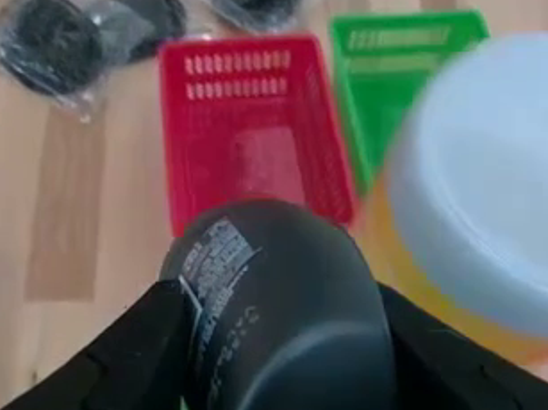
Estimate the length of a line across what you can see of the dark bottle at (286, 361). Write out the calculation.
Physical size: about 3.0 cm
Opposite edges: (188, 380), (389, 343)
Size in the image = sqrt((389 - 188)^2 + (380 - 343)^2) = 204 px
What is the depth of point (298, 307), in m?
0.08
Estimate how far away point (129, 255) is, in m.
0.39
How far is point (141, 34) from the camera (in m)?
0.47
